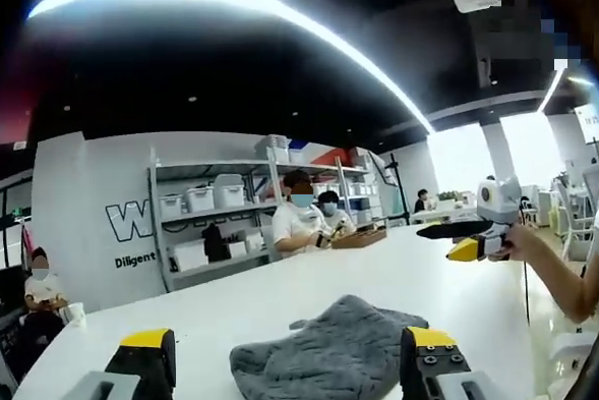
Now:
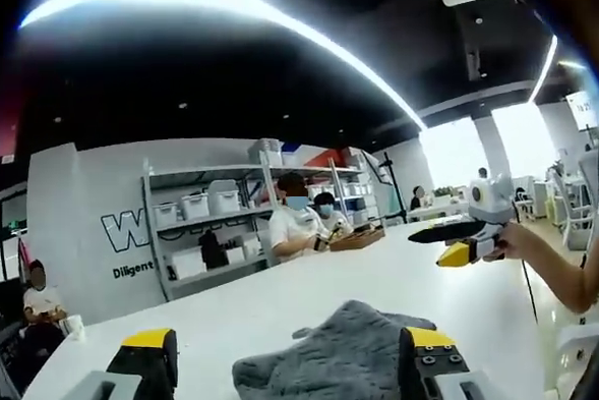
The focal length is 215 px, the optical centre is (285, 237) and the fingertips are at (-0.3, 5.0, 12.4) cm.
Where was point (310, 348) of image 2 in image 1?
[306, 338]
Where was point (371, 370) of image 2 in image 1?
[363, 361]
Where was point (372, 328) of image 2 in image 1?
[366, 322]
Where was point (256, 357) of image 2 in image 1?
[253, 344]
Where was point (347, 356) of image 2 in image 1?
[341, 347]
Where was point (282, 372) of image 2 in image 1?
[277, 359]
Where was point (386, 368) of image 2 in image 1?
[378, 360]
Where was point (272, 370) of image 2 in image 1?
[267, 358]
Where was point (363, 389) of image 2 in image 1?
[354, 378]
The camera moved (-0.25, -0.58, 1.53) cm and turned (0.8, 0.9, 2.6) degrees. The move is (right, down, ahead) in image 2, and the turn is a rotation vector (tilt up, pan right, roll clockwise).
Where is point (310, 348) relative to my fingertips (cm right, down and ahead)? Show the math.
Match in image 1: (306, 338)
Lens distortion: small
With the camera's turn undone = (306, 338) rotated by (-0.8, -0.9, -2.6) degrees = (307, 341)
Shift in y = 341 − 348 = -7 px, too small to triangulate
Estimated depth ≈ 28.1 cm
Right of the camera ≈ 3.6 cm
Down from the camera ≈ 16.1 cm
Offset = (right, down, depth) − fingertips = (3.6, 16.1, 28.1) − (-0.3, 5.0, 12.4) = (3.9, 11.1, 15.7) cm
Would closing now pinch that exact spot? no
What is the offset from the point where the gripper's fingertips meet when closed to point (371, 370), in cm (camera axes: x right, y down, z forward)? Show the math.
Match in image 1: (363, 361)
Lens distortion: too large to triangulate
Estimated depth ≈ 19.6 cm
Right of the camera ≈ 9.8 cm
Down from the camera ≈ 15.2 cm
Offset = (right, down, depth) − fingertips = (9.8, 15.2, 19.6) − (-0.3, 5.0, 12.4) = (10.1, 10.2, 7.2) cm
Would closing now pinch that exact spot? no
